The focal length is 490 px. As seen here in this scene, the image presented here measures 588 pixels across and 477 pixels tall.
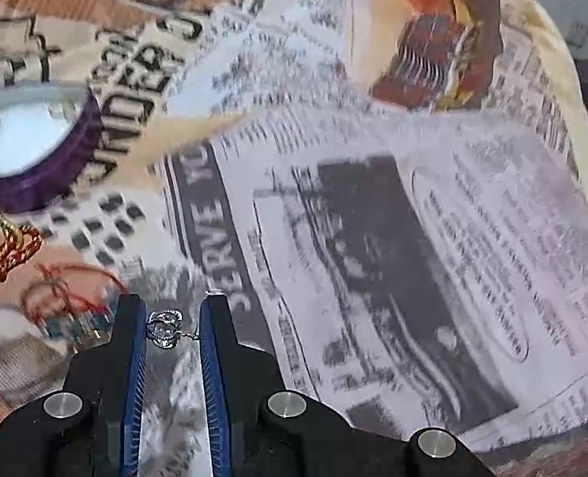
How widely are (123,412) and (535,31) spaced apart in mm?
636

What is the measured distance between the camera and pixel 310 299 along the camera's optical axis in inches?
8.69

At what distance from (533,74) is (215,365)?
0.51 m

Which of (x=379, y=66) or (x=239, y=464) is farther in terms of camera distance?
(x=379, y=66)

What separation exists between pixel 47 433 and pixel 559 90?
0.57 meters

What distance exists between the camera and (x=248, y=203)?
0.813 feet

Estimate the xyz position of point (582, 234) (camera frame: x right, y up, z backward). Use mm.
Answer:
(201, -2, -293)

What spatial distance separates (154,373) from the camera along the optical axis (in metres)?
0.18

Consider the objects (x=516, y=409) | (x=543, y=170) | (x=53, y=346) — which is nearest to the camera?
(x=53, y=346)

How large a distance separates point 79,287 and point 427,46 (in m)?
0.43

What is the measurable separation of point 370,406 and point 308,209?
112 mm

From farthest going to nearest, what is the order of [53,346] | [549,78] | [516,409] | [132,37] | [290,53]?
[549,78], [290,53], [132,37], [516,409], [53,346]

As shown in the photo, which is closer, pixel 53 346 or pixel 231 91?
pixel 53 346

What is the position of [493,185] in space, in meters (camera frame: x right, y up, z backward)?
(0.136, 0.032, -0.307)

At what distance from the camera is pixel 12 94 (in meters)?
0.29

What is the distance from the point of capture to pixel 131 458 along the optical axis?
0.07 meters

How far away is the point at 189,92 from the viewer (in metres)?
0.35

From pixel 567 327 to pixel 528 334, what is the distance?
0.03 metres

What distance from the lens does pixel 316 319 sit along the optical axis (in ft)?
0.70

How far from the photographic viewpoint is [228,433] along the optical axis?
7.9 centimetres

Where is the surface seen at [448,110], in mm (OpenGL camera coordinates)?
(132, 99, -381)

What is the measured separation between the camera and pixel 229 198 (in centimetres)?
24.6

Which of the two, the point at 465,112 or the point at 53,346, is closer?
the point at 53,346
